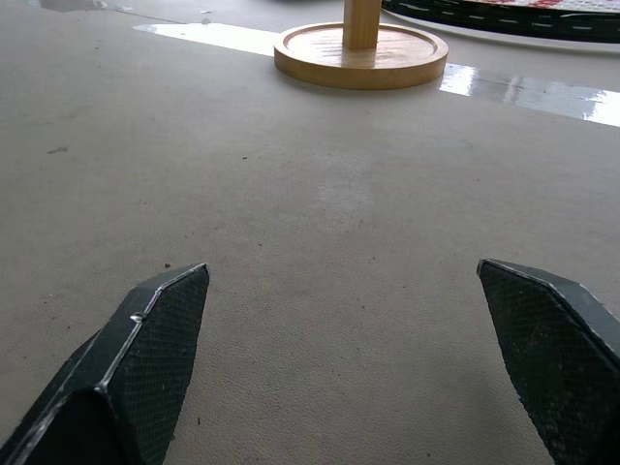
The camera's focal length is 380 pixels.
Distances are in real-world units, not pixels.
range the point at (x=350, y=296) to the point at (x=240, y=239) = 46 millimeters
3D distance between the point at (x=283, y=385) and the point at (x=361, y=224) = 69 millimeters
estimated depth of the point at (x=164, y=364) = 72 millimeters
